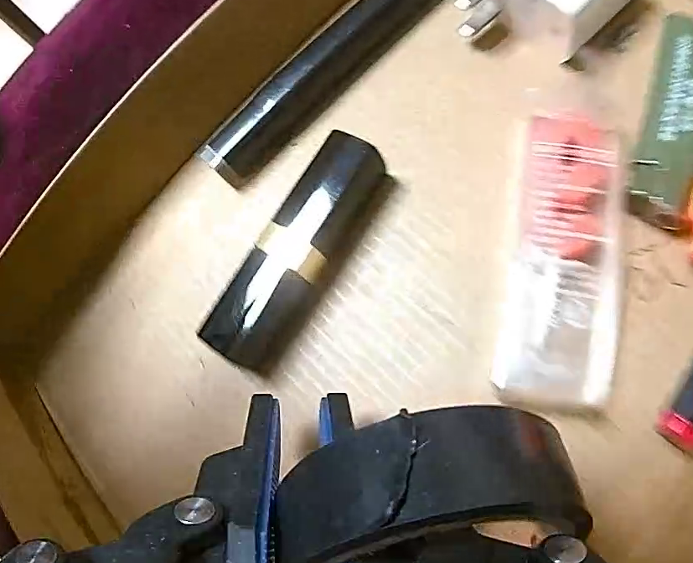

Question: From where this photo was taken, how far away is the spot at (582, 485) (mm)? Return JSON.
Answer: {"result_mm": 113}

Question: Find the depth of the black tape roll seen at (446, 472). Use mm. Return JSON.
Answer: {"result_mm": 74}

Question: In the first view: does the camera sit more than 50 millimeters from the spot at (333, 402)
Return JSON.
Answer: {"result": true}

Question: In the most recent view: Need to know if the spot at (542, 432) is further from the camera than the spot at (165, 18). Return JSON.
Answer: {"result": false}

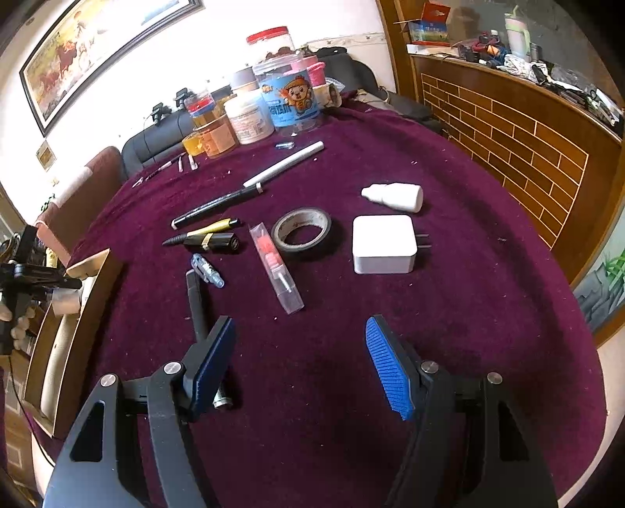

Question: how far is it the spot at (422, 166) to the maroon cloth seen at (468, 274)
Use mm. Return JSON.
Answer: {"result_mm": 165}

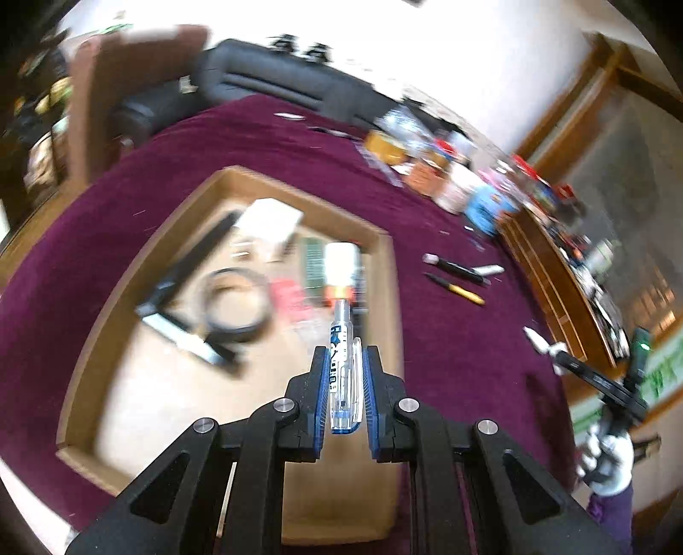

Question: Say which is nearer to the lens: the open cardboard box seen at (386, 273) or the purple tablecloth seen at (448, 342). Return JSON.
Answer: {"result": "open cardboard box"}

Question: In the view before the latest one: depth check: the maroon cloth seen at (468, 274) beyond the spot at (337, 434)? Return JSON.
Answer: {"result": true}

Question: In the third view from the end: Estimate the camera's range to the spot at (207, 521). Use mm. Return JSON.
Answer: {"result_mm": 76}

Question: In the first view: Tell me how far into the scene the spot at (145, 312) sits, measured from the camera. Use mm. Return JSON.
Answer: {"result_mm": 160}

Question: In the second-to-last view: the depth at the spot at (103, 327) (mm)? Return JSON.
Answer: {"result_mm": 235}

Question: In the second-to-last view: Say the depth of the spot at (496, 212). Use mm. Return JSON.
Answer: {"result_mm": 170}

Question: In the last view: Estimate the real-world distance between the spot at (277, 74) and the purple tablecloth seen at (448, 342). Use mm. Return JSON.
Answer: {"result_mm": 1513}

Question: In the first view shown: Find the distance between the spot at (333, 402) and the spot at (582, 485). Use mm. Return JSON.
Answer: {"result_mm": 67}

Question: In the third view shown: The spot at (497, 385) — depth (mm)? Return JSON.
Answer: {"result_mm": 298}

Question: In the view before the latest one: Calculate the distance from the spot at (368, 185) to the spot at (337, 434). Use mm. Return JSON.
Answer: {"result_mm": 250}

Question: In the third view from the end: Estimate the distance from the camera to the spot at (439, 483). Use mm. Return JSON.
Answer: {"result_mm": 73}

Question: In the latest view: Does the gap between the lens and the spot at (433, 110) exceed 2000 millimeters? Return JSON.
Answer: {"result": false}

